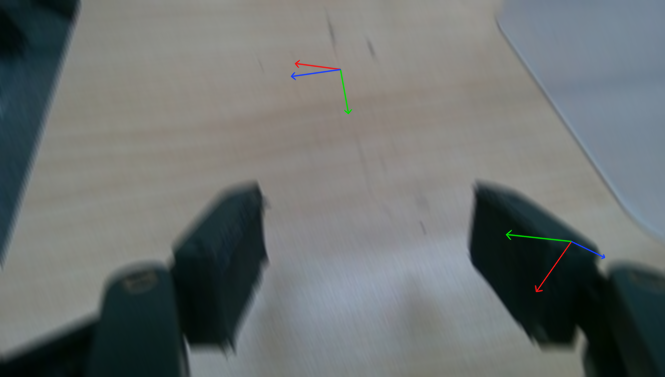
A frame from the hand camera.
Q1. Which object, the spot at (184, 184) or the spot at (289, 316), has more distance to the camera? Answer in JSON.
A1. {"result": "spot at (184, 184)"}

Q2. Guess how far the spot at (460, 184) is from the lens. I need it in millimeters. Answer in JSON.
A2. {"result_mm": 148}

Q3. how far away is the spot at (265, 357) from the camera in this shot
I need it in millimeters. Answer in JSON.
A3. {"result_mm": 112}

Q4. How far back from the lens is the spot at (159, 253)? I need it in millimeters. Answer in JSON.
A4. {"result_mm": 129}

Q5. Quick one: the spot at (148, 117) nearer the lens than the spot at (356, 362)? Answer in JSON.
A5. {"result": false}

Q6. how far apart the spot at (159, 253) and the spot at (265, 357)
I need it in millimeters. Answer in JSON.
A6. {"result_mm": 56}

